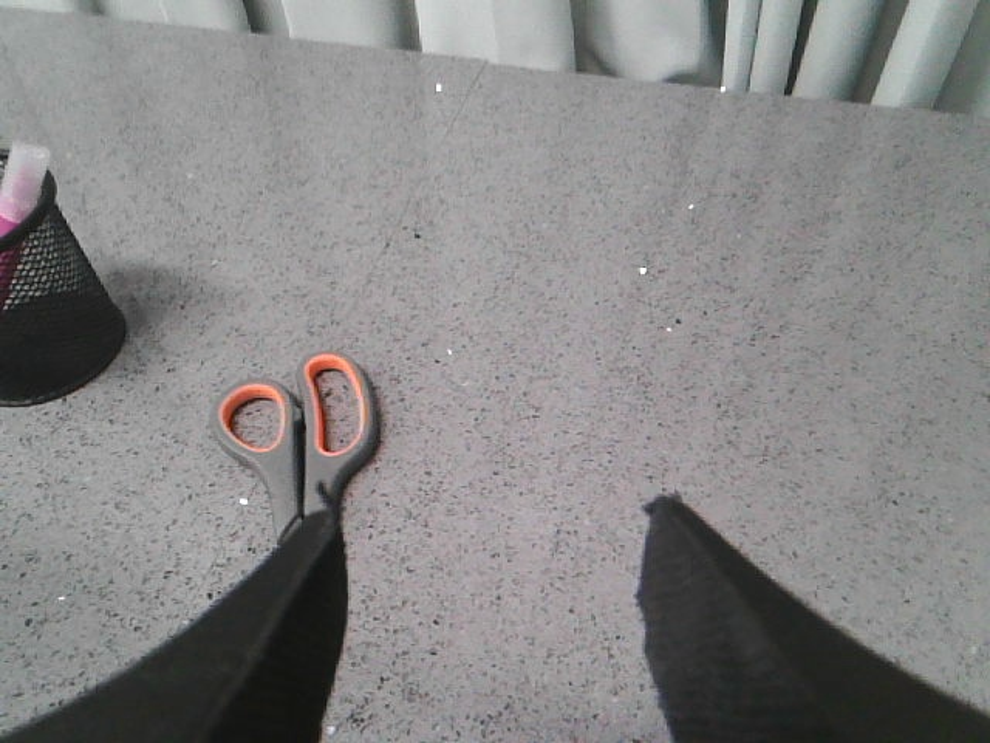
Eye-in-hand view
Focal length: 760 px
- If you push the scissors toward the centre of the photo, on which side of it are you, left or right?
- left
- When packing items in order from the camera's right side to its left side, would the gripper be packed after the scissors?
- no
